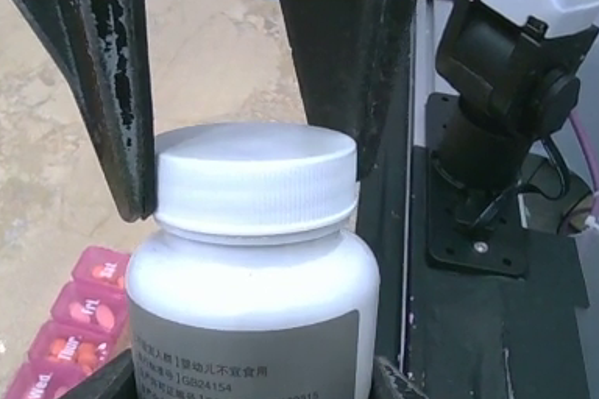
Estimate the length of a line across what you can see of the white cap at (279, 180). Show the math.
True span ≈ 3.3 cm
Edges: (158, 180), (354, 180)
Span in pixels = 354 - 158 = 196 px
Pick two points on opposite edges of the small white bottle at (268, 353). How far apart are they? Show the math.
True span ≈ 4.4 cm
Edges: (134, 353), (372, 353)
Span in pixels = 372 - 134 = 238 px
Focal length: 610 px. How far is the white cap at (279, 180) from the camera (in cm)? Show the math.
Depth = focal length * true span / span in pixels = 610 * 3.3 / 196 = 10.3 cm
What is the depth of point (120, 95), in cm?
9.3
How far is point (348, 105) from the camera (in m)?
0.11
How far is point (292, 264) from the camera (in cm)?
10.1
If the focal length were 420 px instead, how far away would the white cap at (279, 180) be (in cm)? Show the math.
Depth = focal length * true span / span in pixels = 420 * 3.3 / 196 = 7.1 cm
